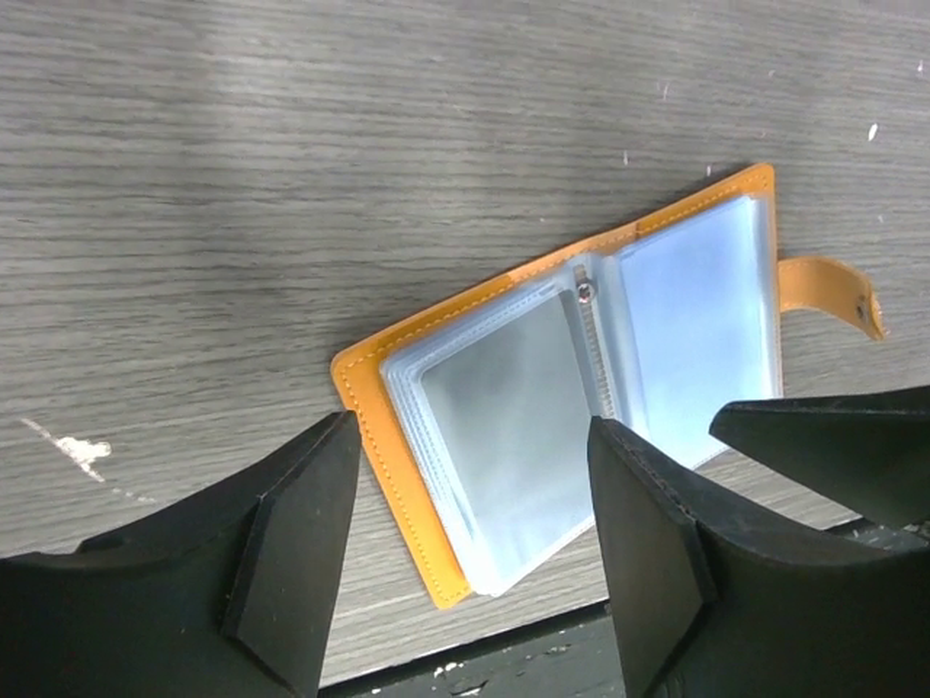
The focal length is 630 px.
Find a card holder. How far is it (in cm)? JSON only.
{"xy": [621, 330], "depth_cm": 19.7}
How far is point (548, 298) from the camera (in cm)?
18.3
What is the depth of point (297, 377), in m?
0.167
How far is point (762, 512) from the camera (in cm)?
8.6
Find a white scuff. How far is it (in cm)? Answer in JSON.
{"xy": [77, 450], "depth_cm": 14.9}
